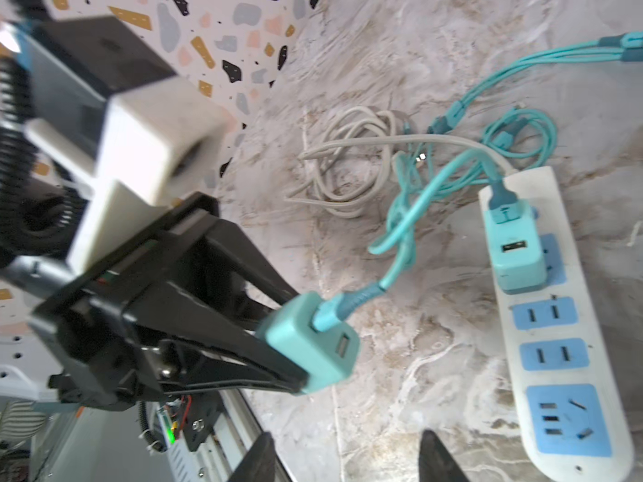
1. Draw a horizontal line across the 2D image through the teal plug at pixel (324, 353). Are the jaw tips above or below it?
The jaw tips appear below the teal plug at pixel (324, 353) in the 2D image.
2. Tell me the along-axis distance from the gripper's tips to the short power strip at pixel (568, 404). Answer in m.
Roughly 0.063 meters.
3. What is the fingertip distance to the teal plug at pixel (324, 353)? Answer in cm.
Something like 5.0 centimeters.
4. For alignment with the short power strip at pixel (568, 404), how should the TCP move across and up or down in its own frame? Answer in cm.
Move 12.5 centimeters right and 5.3 centimeters down.
